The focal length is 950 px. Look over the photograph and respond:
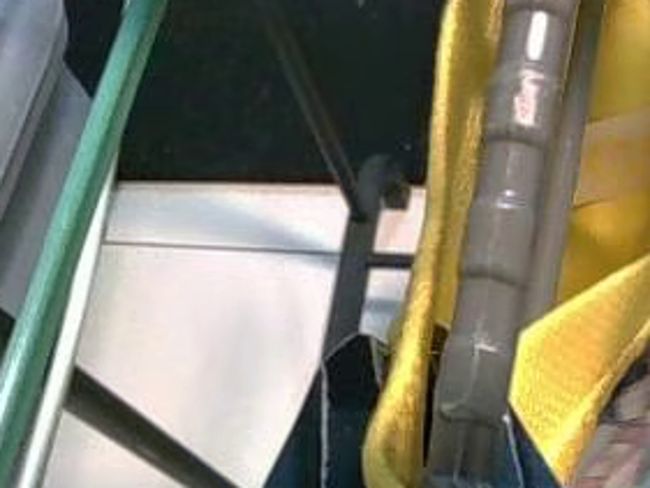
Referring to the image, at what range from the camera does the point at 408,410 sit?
0.08 m

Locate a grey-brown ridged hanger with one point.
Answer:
(516, 84)

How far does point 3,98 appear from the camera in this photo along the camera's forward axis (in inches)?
30.08

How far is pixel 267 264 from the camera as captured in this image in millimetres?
1048

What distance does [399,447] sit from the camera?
7.4cm

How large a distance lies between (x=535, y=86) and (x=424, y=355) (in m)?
0.02

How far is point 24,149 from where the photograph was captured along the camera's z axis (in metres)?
0.77

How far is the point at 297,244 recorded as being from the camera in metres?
1.05

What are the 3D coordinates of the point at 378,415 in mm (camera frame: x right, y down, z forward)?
(4, 14, 77)

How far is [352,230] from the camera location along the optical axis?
3.110 ft

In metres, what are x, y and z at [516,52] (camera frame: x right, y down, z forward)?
(0.016, -0.016, 0.078)

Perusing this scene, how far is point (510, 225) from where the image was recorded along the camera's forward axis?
7.3 cm
